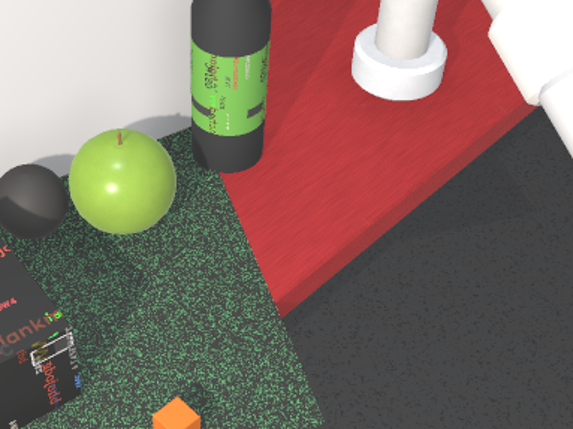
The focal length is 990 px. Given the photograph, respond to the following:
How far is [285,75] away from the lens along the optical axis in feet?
2.974

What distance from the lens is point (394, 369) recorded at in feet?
5.785

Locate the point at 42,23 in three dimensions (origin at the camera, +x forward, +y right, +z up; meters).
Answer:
(0.690, -0.172, 0.135)

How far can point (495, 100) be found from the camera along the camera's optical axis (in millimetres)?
898

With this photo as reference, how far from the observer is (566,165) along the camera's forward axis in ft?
7.177

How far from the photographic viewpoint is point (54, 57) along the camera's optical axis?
0.714m

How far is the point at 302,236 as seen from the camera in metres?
0.762

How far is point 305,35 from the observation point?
3.129 ft

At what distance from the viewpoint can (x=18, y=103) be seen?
721mm

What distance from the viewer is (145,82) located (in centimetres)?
78.4
